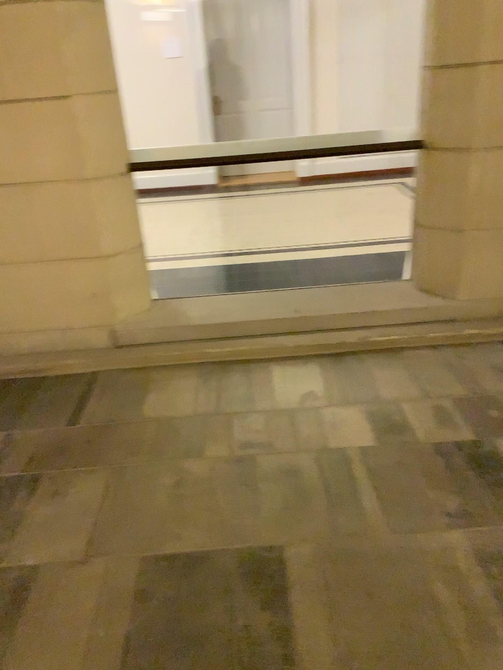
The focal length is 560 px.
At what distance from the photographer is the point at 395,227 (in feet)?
14.7

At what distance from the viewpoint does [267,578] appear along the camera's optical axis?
165 cm

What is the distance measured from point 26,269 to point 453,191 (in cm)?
229

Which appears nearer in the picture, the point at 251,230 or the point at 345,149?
the point at 345,149

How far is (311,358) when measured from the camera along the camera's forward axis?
9.42 feet

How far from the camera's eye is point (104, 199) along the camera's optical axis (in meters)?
2.86

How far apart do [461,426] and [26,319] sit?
7.58 feet

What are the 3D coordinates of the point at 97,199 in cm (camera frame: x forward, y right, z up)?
(285, -78, 66)

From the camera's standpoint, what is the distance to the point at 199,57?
2.85 m

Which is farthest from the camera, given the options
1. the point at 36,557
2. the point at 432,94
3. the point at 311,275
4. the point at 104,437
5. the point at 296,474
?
the point at 311,275

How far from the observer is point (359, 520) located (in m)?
1.82

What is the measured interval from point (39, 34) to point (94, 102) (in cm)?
36

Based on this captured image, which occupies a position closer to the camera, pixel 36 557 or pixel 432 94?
pixel 36 557

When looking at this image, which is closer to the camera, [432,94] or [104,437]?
[104,437]

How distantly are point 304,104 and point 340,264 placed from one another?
4.83 feet

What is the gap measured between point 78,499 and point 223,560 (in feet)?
2.03

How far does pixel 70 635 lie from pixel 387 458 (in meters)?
1.22

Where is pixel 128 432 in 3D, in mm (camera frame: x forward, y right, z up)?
(2389, -523, -447)

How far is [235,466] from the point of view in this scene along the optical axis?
2.13 metres

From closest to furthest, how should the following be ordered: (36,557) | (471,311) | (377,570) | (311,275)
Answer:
(377,570), (36,557), (471,311), (311,275)

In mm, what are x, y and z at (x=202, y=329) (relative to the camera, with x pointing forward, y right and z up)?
(3078, -268, -12)

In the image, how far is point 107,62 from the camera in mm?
2654

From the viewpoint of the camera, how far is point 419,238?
3.15 metres
